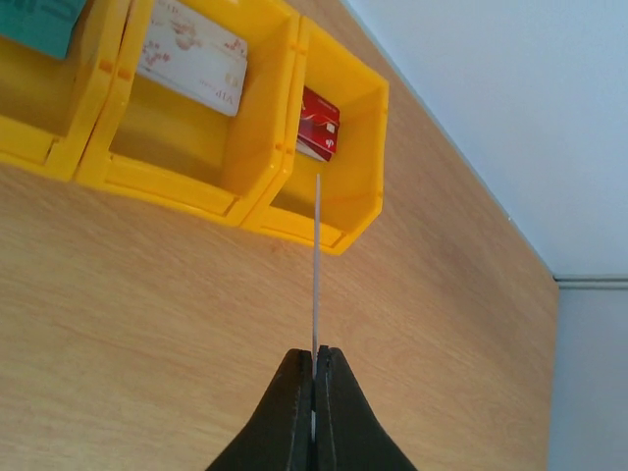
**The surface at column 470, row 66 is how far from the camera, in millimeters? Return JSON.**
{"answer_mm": 531}

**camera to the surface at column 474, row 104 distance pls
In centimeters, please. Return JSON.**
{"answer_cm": 58.3}

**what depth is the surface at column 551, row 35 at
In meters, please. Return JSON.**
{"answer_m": 0.461}

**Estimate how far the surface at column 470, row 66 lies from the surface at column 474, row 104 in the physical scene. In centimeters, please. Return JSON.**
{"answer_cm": 6.9}

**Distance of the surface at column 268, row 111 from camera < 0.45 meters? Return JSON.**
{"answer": true}

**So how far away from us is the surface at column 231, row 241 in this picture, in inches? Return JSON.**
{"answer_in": 13.3}

